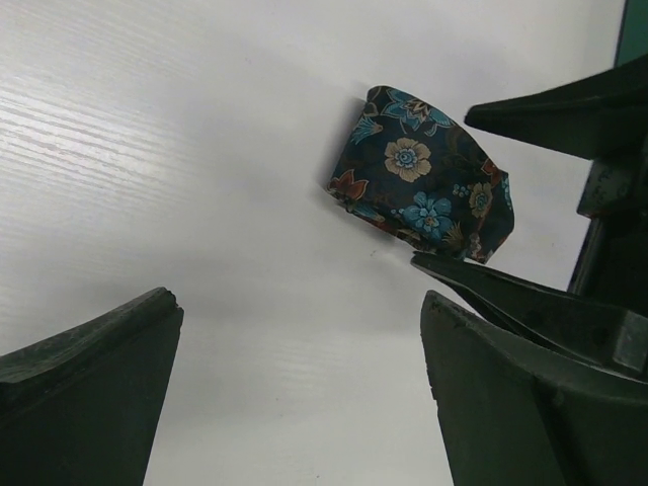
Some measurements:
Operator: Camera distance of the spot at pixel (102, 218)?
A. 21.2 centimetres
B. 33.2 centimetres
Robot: A
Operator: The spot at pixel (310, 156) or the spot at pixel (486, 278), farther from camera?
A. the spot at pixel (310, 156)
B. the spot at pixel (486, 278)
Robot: A
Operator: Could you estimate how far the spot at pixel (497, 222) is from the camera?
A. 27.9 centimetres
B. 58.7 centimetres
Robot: A
